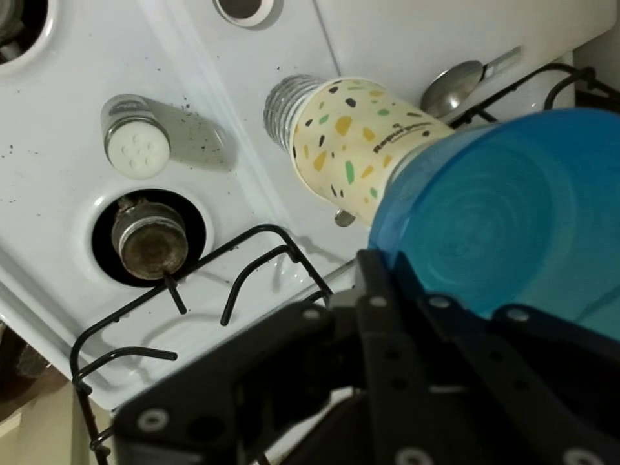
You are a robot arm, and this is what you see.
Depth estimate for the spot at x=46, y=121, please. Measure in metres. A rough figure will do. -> Approximately 0.35 m
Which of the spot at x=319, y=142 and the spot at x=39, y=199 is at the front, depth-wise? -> The spot at x=319, y=142
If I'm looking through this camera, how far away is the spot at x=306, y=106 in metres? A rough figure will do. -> Approximately 0.30 m
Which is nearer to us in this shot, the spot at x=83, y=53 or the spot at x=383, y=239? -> The spot at x=383, y=239
